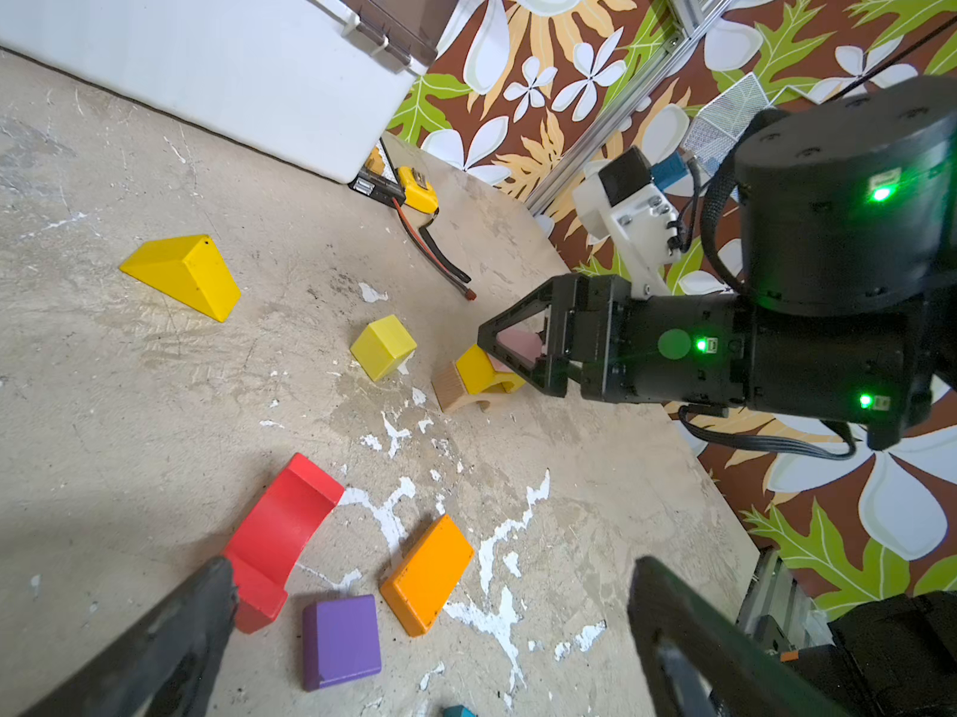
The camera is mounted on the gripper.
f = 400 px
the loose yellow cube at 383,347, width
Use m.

approximately 0.041m

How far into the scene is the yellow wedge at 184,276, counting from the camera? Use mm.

approximately 222mm

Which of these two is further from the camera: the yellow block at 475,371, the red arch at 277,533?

the yellow block

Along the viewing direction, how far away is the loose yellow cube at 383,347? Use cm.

approximately 28.0cm

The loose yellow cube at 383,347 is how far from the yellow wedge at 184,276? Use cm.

approximately 12.3cm

